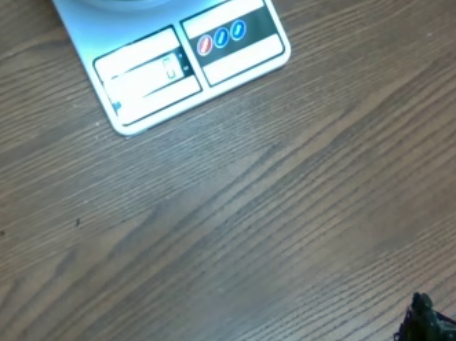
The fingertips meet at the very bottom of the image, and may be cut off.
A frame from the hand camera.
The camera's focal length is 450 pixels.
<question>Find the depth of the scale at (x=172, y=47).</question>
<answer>Approximately 34.0 centimetres</answer>
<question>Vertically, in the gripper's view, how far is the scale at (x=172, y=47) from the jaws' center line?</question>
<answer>Up: 0.6 centimetres</answer>
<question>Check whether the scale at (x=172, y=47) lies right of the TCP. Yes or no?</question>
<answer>No</answer>
